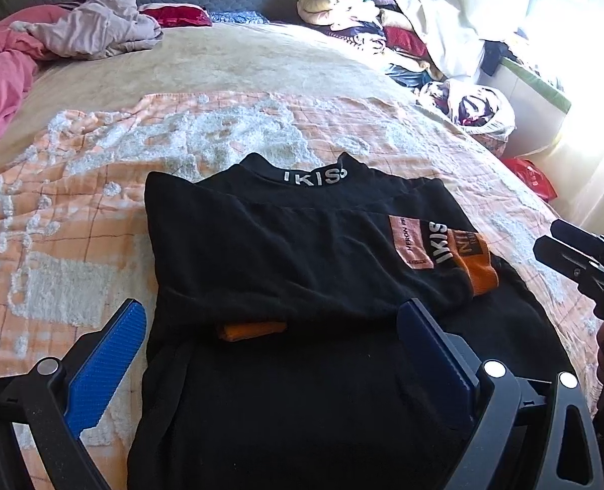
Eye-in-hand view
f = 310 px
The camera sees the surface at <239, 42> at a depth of 96 cm.
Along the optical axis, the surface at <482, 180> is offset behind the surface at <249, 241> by 24 cm.
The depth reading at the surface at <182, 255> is 24 cm.
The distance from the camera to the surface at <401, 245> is 32 cm.
